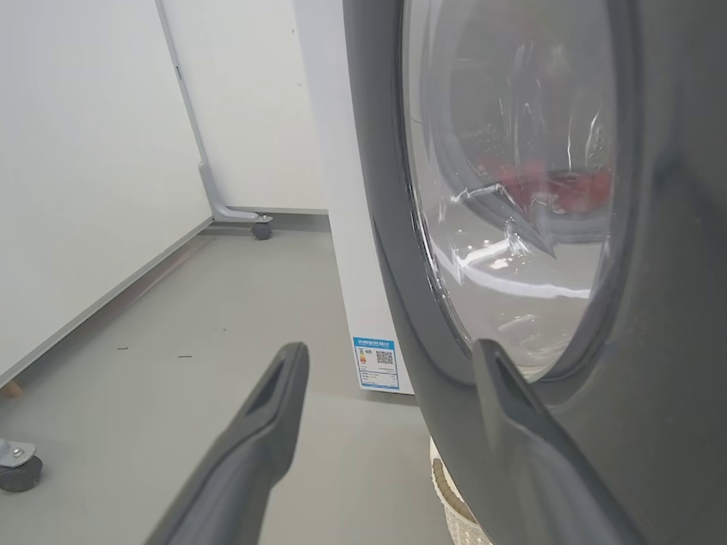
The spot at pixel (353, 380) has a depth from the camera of 29.3 in.
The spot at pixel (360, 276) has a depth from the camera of 22.1 in.
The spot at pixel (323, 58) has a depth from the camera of 17.4 in.
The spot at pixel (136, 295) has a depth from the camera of 43.8 in.
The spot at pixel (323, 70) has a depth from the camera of 17.6 in.
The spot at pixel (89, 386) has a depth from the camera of 32.0 in.
